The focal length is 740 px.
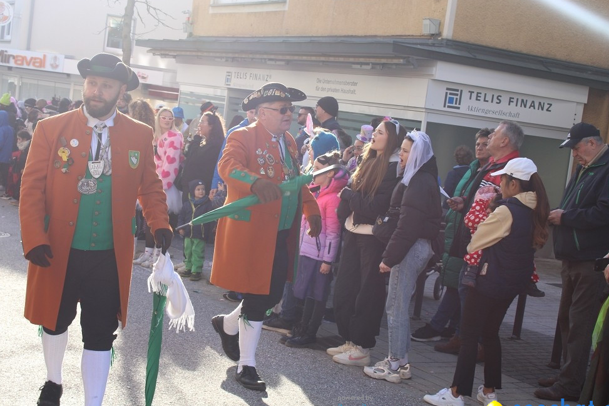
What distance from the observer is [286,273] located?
18.0 feet

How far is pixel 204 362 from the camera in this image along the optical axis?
558cm

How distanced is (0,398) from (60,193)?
133 cm

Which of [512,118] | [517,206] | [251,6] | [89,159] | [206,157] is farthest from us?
[251,6]

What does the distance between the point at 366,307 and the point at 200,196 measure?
3.54 meters

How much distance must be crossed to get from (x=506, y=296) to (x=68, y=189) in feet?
9.86

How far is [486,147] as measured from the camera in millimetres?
7243

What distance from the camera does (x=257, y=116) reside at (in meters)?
5.50

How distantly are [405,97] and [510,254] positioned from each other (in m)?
7.50

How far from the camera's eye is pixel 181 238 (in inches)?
469

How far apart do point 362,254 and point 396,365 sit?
0.93m

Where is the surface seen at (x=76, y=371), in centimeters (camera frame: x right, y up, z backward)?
(-156, -115, -499)

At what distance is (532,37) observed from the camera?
521 inches

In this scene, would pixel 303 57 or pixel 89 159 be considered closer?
pixel 89 159

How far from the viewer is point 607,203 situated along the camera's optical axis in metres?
5.61

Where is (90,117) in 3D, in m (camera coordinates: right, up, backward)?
(-1.24, 0.50, -4.24)

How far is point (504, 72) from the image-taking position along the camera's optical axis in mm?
12307

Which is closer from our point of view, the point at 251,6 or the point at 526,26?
the point at 526,26

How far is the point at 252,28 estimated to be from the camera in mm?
17053

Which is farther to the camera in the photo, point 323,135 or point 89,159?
point 323,135

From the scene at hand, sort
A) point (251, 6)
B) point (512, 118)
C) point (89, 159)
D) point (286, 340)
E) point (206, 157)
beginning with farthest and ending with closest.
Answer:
point (251, 6) > point (512, 118) > point (206, 157) > point (286, 340) > point (89, 159)

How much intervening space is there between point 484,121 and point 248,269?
832 centimetres

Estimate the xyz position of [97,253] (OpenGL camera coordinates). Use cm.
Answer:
(-117, -28, -415)
